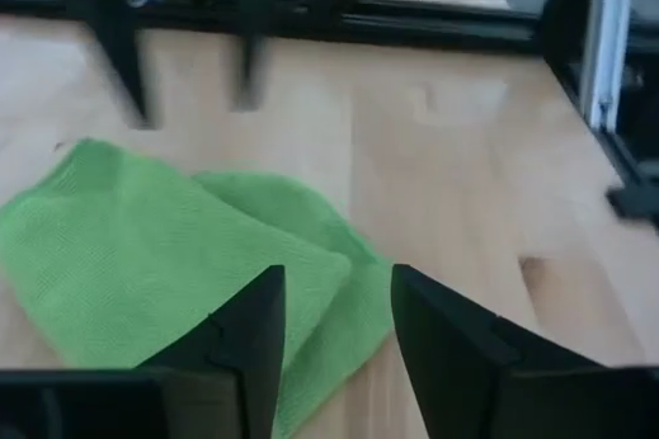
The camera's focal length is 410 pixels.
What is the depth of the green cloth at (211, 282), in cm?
20.0
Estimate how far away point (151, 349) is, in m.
0.175
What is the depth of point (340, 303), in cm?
19.4
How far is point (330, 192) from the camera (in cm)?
25.8
